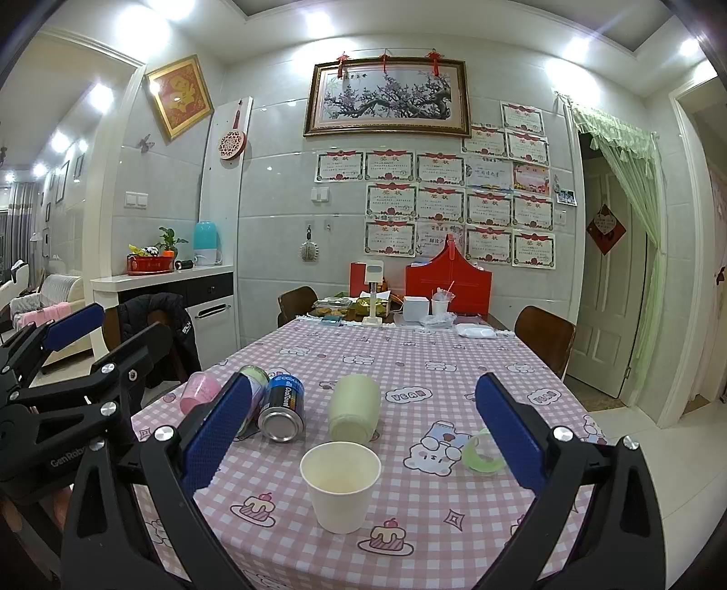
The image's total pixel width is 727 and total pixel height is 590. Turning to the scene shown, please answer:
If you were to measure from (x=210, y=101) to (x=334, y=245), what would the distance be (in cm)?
148.8

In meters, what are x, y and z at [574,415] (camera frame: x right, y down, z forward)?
(0.410, 0.229, 0.390)

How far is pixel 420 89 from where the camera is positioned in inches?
51.03

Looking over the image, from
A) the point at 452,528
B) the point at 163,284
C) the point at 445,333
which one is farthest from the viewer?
the point at 163,284

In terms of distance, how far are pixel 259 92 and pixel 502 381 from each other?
2.131 meters

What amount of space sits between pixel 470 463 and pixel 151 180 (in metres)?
1.853

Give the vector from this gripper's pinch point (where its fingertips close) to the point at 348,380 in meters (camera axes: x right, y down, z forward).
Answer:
(-0.023, 0.094, 0.297)

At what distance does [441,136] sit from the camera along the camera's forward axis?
4.406ft

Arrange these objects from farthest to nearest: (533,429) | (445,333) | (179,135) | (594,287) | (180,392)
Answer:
(594,287)
(179,135)
(445,333)
(180,392)
(533,429)

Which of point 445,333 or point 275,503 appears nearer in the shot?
point 275,503

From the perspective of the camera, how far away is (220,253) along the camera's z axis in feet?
5.467

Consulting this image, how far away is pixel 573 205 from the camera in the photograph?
1.244m

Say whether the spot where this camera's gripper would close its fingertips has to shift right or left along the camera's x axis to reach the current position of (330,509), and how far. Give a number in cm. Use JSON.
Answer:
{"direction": "left", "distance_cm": 3.0}

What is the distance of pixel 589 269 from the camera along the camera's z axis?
1.840m

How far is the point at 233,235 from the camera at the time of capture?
163.8 cm

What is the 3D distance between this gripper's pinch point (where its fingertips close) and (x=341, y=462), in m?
0.186

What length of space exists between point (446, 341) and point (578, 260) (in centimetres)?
115.2

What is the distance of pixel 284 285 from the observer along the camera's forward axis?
164.2cm

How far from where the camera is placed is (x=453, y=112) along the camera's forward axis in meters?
1.289

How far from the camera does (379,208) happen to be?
1.475 metres

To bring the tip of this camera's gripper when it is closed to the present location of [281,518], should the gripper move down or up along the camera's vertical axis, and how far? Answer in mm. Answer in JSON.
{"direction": "down", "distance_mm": 204}

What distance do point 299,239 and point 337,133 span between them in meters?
0.679

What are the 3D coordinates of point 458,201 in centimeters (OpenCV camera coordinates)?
(51.8, -51.2, 138.8)

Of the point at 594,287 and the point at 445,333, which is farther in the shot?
the point at 594,287

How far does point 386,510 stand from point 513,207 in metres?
1.535

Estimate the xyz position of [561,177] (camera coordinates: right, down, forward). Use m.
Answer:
(1.170, -0.701, 1.232)

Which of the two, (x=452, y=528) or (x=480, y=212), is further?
(x=480, y=212)
